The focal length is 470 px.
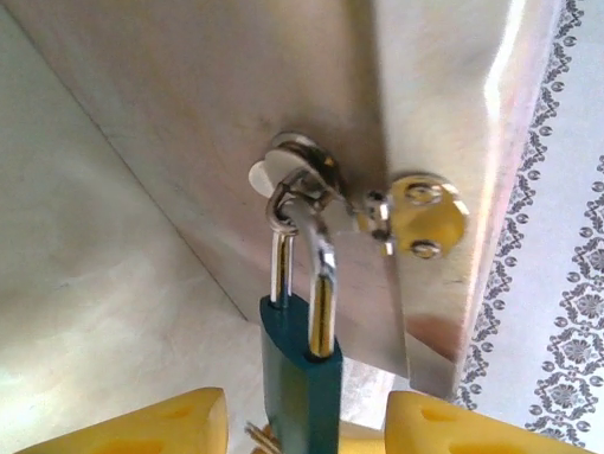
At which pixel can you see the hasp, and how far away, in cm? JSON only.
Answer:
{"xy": [308, 184], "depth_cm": 7.5}

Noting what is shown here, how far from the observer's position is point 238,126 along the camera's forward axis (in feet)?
0.259

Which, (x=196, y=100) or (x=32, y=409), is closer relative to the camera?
(x=196, y=100)

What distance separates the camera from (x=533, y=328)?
60.3cm

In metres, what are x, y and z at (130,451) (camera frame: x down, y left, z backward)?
(0.035, 0.026, -0.070)

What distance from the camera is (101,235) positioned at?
0.374 feet

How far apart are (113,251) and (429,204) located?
0.084 m

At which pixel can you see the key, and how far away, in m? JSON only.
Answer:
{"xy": [265, 443], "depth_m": 0.098}

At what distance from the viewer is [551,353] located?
23.33 inches

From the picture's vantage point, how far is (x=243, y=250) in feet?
0.416

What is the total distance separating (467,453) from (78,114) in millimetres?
100

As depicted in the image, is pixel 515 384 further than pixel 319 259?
Yes

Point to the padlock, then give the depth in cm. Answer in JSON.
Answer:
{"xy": [301, 385], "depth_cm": 8.1}

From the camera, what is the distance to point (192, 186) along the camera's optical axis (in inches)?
4.26

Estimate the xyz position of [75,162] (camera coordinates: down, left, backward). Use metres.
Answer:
(-0.014, 0.050, -0.103)

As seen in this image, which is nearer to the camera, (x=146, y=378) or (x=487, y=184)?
(x=487, y=184)

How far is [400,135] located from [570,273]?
0.630 m

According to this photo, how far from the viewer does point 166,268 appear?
139 mm

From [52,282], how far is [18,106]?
3.9cm

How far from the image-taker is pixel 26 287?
3.88 inches
